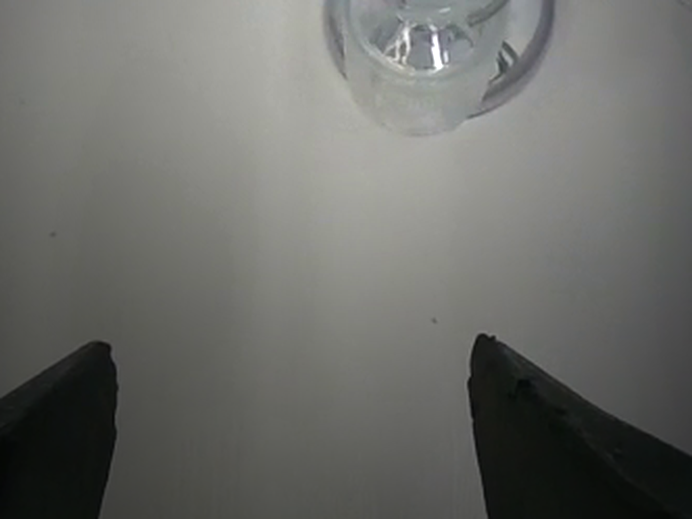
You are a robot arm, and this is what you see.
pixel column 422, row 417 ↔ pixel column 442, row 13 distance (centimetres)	27.3
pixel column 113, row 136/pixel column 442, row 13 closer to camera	pixel column 442, row 13
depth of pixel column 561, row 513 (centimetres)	9.7
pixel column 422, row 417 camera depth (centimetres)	49.1
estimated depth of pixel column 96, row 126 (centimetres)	52.8
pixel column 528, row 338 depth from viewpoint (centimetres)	49.7
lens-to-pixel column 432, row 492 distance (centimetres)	48.4
